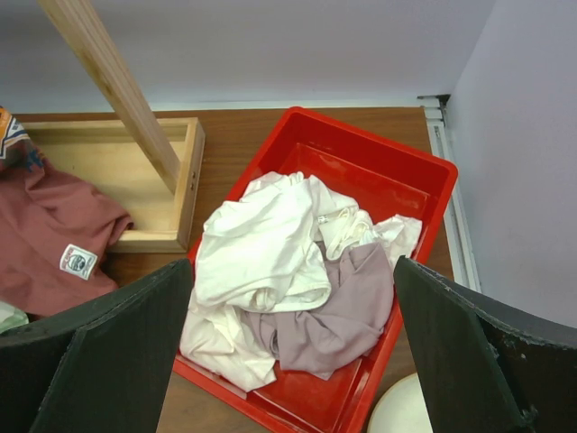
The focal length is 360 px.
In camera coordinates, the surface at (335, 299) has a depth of 456 millimetres.
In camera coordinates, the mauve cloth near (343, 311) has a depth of 452 millimetres.
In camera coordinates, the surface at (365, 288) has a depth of 468 millimetres.
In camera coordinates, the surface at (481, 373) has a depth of 80 millimetres.
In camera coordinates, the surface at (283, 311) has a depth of 452 millimetres.
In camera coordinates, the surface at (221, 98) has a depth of 732 millimetres.
